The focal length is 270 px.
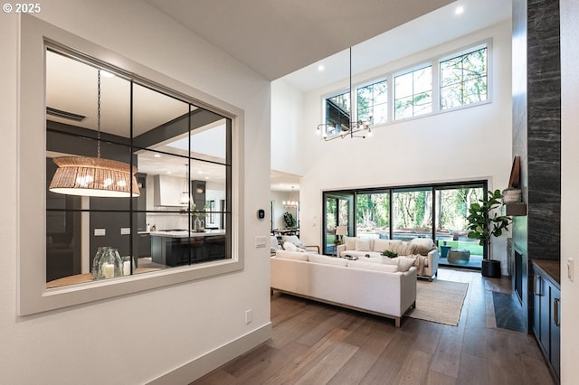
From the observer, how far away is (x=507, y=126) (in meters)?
6.55

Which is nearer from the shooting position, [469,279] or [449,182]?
[469,279]

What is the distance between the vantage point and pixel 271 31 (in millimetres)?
2352

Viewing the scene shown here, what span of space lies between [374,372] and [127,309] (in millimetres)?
2155

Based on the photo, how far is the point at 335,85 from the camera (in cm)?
959

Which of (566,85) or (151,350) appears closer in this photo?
(566,85)

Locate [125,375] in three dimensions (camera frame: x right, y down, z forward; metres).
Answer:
(-1.13, 1.26, 1.88)

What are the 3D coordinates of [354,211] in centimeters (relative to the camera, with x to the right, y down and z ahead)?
(222, 67, 935)

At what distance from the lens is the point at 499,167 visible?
6605 mm

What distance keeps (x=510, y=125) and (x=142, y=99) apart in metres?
7.76

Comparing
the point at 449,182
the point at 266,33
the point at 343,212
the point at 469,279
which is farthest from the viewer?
the point at 343,212

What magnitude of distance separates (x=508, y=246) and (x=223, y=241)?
21.7 ft

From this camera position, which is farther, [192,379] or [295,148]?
[295,148]

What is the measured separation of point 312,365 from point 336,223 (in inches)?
289

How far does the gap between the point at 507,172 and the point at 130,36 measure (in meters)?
7.84

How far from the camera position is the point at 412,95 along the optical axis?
8.14 m

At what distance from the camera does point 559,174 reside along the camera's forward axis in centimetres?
317

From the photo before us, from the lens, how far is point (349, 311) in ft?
13.1

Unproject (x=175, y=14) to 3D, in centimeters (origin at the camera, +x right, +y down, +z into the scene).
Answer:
(-90, -141, 216)

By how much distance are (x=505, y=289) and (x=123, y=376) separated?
627cm

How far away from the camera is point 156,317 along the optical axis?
6.81 ft

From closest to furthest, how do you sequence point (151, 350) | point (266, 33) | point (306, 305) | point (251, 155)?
point (151, 350) < point (266, 33) < point (251, 155) < point (306, 305)

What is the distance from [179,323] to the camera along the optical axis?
7.29 feet
